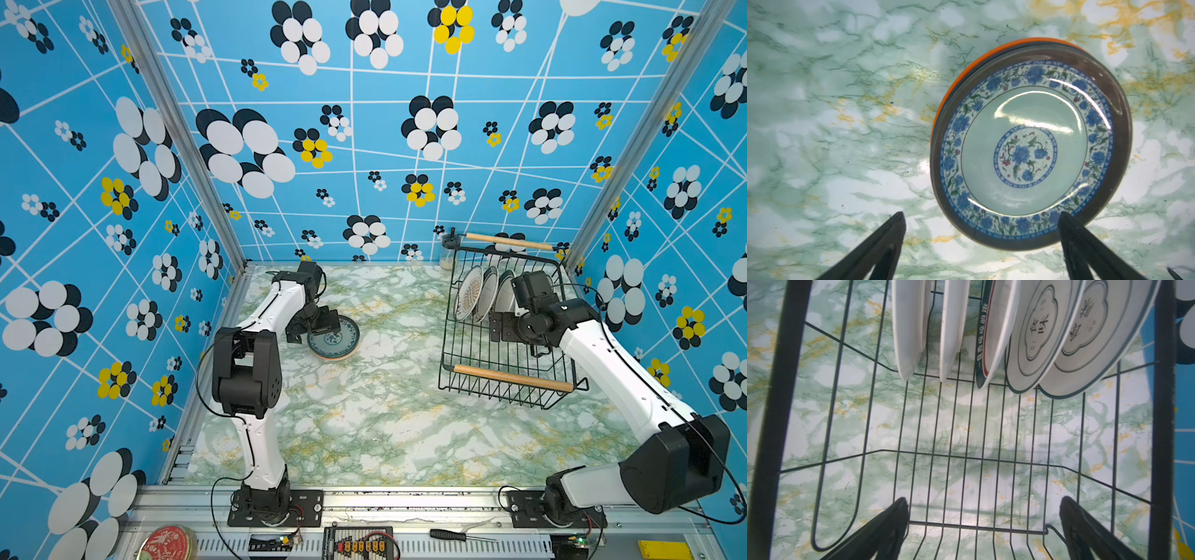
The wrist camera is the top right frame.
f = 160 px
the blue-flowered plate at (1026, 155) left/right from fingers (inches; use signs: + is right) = +1.5
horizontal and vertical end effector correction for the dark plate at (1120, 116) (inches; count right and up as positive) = (+4.1, +1.8)
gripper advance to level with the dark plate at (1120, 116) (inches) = 1.8
